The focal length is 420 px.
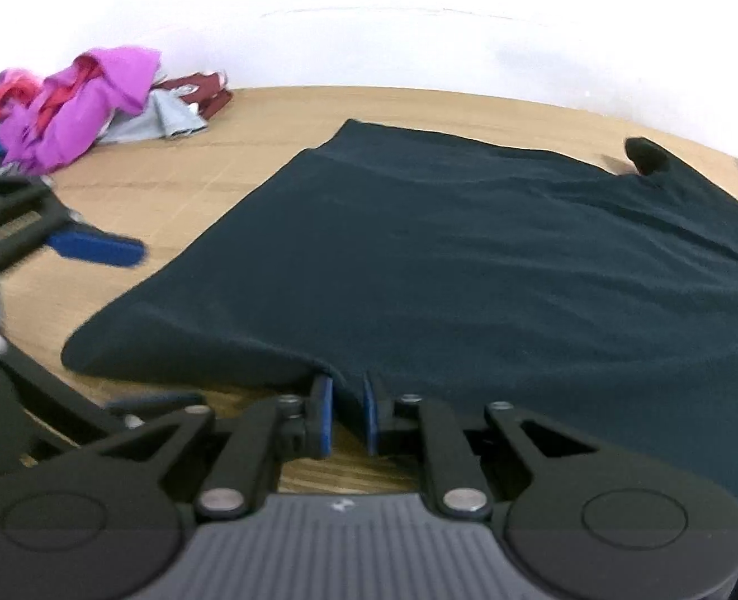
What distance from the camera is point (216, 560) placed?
4.7cm

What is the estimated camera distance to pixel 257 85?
2.562 ft

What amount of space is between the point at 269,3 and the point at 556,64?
1.954 feet

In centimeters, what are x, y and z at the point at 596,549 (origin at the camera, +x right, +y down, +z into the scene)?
(3.5, 3.7, 4.7)

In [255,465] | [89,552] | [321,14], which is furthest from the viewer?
[321,14]

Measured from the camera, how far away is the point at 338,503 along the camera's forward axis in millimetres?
62

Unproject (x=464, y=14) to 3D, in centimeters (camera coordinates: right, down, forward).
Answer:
(19.5, -55.7, 66.4)

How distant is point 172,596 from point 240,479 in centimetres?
2.9

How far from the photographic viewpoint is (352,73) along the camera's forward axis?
2.486 ft

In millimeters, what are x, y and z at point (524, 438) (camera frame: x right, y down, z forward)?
(34, 30, 83)

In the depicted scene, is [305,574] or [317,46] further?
[317,46]

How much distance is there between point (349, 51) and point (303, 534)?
0.86 meters

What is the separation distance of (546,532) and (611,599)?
16mm

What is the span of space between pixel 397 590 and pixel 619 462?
5.1 centimetres

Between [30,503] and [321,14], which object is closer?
[30,503]

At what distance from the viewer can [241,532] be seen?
0.05 meters

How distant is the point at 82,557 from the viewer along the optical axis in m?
0.04

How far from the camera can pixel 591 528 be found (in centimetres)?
5.1

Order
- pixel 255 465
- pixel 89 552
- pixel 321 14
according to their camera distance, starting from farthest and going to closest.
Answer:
1. pixel 321 14
2. pixel 255 465
3. pixel 89 552

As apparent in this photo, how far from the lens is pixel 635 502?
0.06m

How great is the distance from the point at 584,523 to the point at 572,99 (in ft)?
3.00

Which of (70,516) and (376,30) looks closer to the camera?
(70,516)

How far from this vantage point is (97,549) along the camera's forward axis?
43mm
